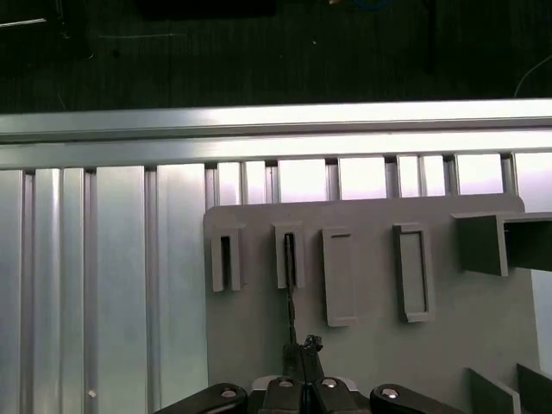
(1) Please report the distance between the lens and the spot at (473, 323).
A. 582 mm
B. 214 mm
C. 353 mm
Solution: B.
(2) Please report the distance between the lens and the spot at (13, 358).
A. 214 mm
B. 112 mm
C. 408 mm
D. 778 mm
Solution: A.
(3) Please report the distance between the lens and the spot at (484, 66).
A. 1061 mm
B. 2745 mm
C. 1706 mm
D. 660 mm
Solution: A.
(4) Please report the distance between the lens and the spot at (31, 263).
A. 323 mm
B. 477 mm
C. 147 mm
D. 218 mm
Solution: D.
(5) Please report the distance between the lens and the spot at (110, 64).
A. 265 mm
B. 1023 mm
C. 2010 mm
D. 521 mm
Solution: B.
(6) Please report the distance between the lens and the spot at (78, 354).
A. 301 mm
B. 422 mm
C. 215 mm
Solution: C.
